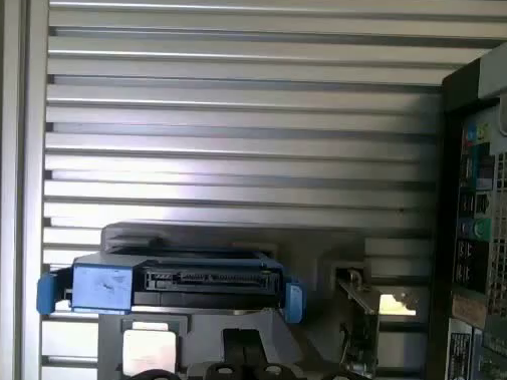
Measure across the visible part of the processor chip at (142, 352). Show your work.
True size ≈ 4.2 cm
Edge pixels: (122, 352), (176, 352)
Apparent size = 176 - 122 = 54 px
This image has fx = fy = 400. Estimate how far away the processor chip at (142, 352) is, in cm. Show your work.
Depth = focal length * true size / apparent size = 400 * 4.2 / 54 = 31.1 cm
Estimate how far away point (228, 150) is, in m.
0.328
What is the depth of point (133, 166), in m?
0.331
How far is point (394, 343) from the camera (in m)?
0.329
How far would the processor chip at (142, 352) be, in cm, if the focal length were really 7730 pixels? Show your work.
Depth = focal length * true size / apparent size = 7730 * 4.2 / 54 = 601.2 cm
